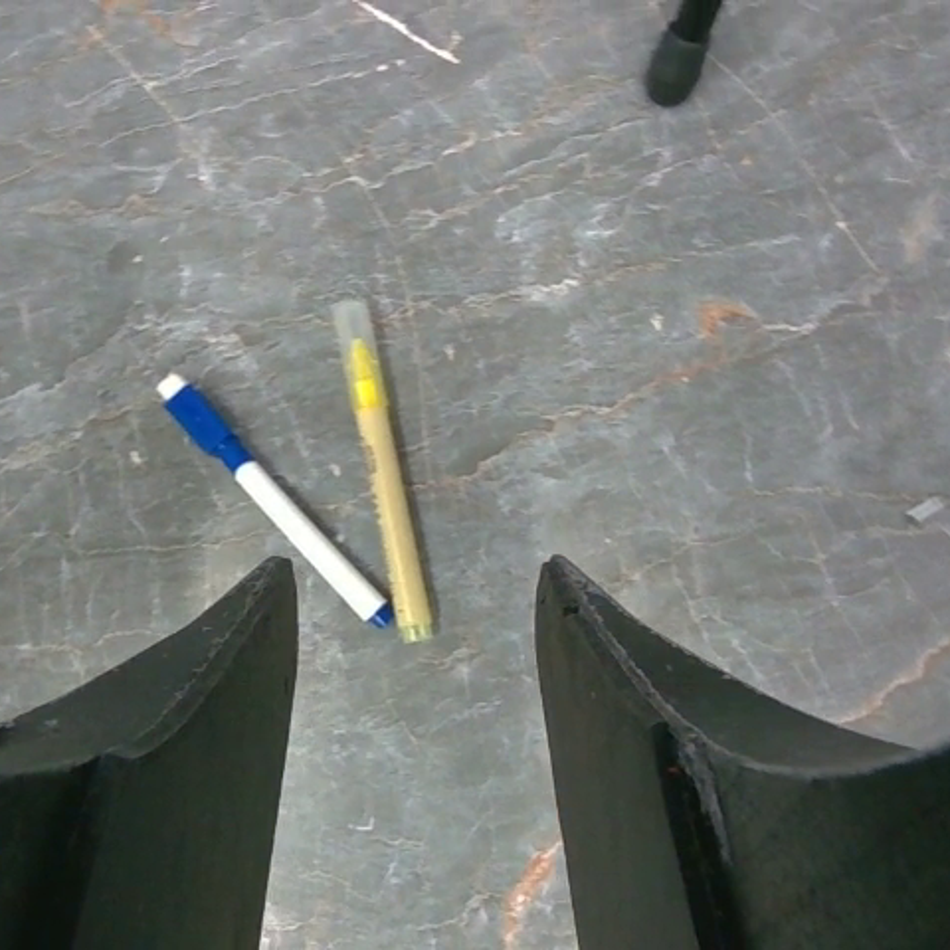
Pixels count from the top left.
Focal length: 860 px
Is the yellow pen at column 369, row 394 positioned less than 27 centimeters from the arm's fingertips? yes
